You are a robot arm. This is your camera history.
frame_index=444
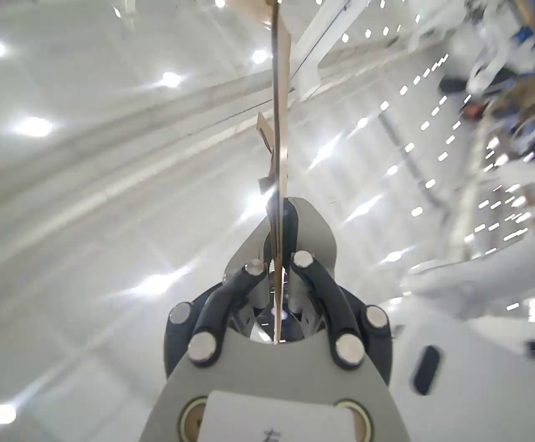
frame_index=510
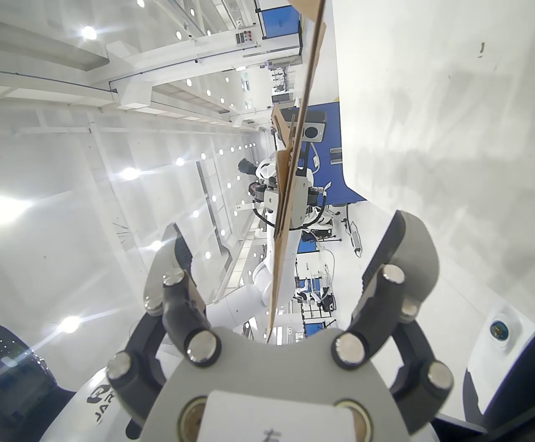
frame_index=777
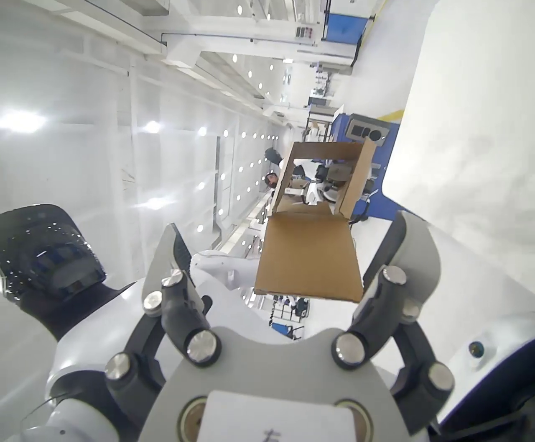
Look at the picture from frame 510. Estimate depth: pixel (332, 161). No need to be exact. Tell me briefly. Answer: Close to 1.2 m.
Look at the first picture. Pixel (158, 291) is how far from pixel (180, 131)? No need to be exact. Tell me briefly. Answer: Estimated: 3.2 m.
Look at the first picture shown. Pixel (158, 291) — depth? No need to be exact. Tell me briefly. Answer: It's roughly 3.8 m from the lens.
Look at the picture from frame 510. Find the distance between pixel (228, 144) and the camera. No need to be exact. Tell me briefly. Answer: Pixel (228, 144) sits about 7.0 m away.
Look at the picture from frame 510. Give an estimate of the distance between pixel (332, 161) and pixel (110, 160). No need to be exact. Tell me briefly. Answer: My estimate is 4.3 m.
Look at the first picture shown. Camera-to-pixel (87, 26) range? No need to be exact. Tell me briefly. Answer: Roughly 2.6 m.
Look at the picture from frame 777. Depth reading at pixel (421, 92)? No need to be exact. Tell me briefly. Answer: I'd say 0.6 m.
